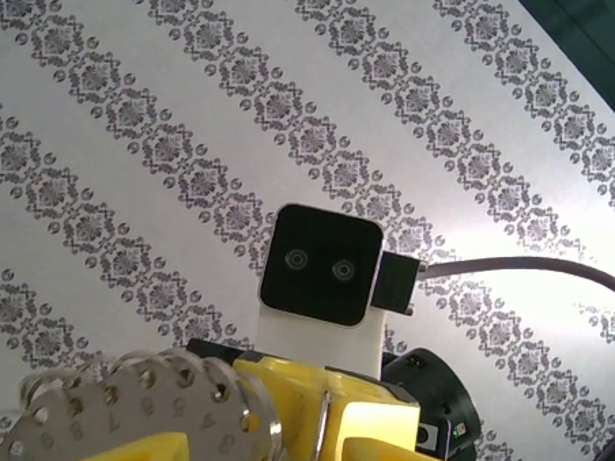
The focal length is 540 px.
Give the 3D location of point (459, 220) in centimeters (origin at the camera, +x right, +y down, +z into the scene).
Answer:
(19.6, -1.1, 71.9)

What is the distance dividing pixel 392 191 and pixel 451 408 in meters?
0.46

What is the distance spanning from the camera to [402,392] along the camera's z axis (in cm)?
15.9

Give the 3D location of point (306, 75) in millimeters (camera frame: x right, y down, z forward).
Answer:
(-2, -192, 683)

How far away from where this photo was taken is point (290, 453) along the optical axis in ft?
0.36

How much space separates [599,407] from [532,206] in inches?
11.74

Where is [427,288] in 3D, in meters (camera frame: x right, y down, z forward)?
(0.156, 0.077, 0.710)

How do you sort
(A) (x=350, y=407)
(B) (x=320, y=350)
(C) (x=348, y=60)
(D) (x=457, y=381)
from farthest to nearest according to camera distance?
(C) (x=348, y=60) > (D) (x=457, y=381) > (B) (x=320, y=350) > (A) (x=350, y=407)

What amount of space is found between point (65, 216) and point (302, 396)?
0.58 metres

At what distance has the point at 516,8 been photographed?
0.74 meters

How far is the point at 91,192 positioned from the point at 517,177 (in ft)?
1.79

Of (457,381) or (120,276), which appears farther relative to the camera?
(120,276)

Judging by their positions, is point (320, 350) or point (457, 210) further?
point (457, 210)

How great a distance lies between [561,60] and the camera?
2.467 ft

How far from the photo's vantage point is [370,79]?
699mm

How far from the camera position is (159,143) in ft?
2.12

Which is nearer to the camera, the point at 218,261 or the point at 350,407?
the point at 350,407

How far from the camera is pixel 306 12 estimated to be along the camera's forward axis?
0.69 m

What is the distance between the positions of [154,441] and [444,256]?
66.2cm

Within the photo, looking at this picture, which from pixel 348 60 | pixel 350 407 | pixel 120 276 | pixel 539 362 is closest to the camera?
pixel 350 407

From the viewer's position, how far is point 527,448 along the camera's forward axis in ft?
2.41

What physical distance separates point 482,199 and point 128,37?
19.31 inches

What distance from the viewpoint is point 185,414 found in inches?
4.09
